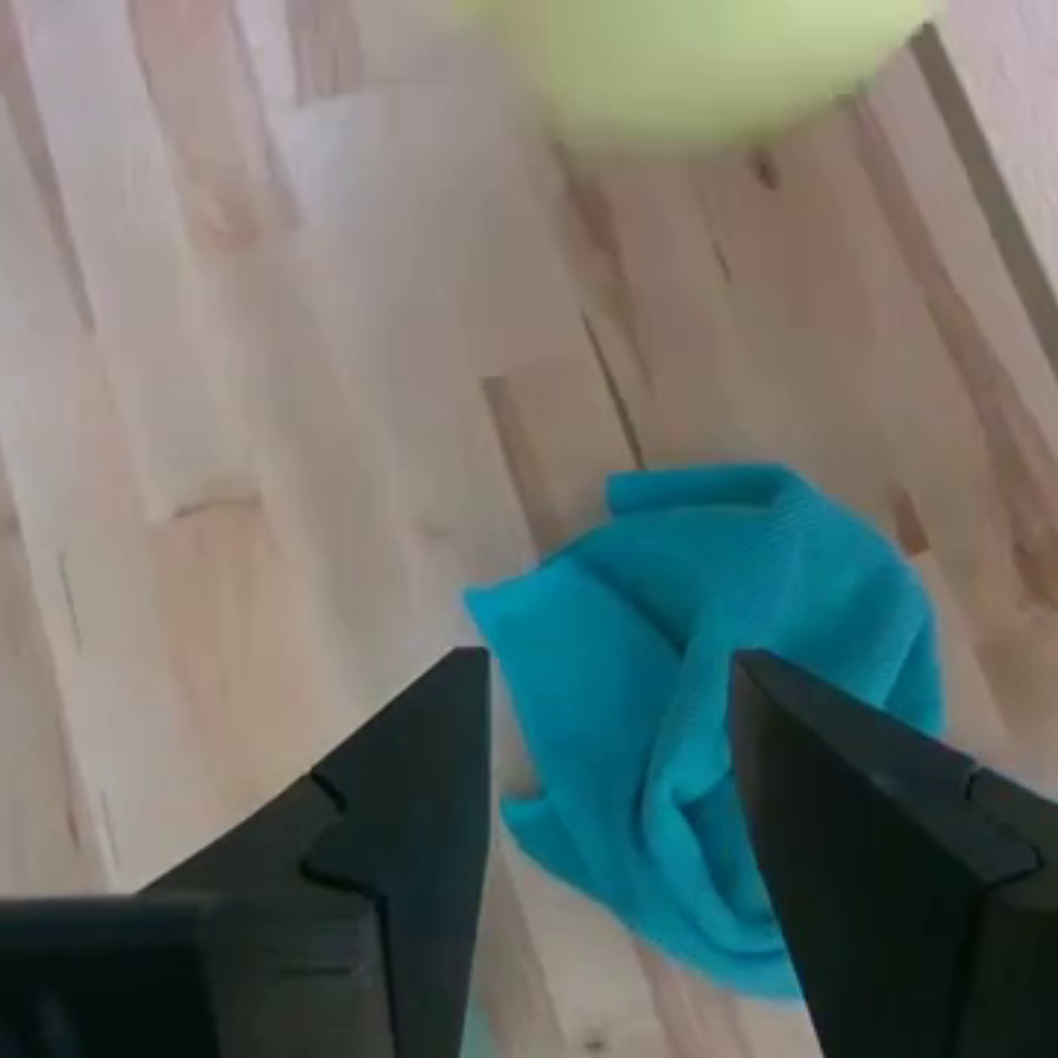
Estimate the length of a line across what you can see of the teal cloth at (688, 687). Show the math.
Actual span ≈ 15.0 cm
Opposite edges: (582, 890), (799, 479)
Span in pixels = √((799 - 582)² + (890 - 479)²) = 465 px
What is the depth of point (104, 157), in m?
0.37
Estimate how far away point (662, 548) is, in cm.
29.9
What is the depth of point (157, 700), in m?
0.34
